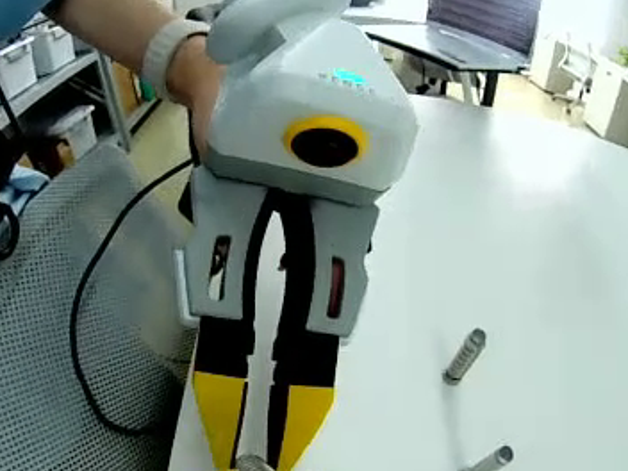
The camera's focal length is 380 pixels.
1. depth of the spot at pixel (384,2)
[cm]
268.6 cm
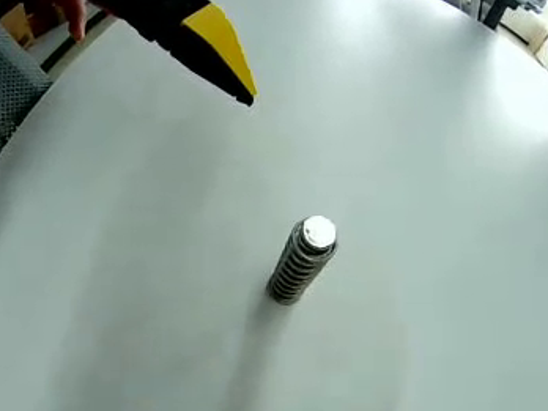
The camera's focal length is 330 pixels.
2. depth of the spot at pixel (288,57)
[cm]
25.5 cm
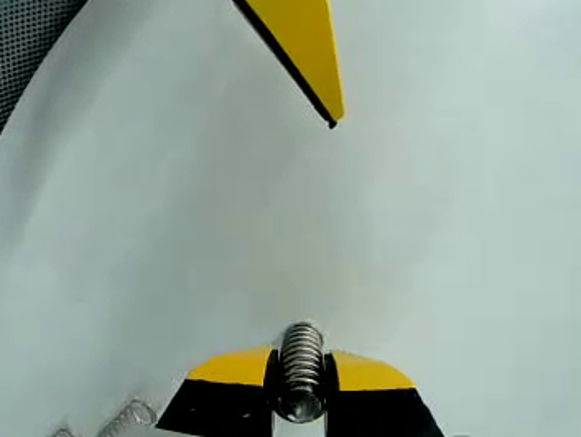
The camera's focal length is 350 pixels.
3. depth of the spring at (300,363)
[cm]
10.4 cm
